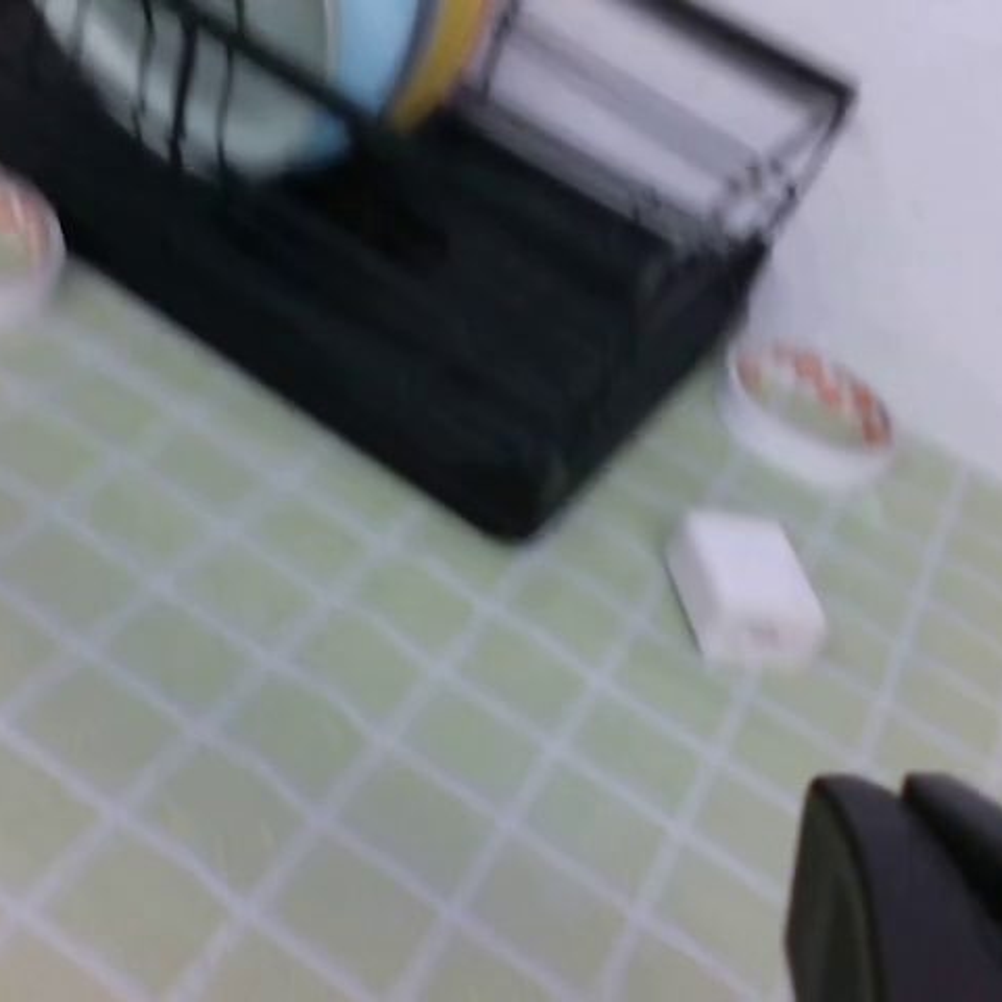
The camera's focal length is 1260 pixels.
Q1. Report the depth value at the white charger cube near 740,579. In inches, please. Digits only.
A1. 19.4

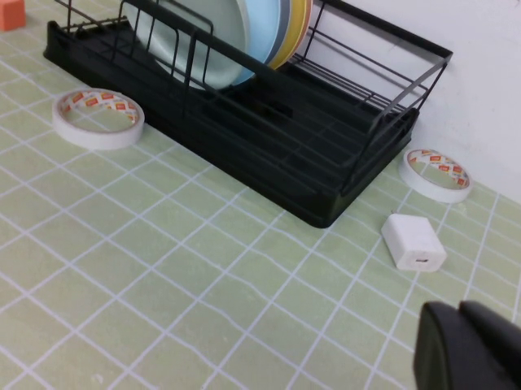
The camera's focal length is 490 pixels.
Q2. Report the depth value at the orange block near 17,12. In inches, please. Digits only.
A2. 25.0

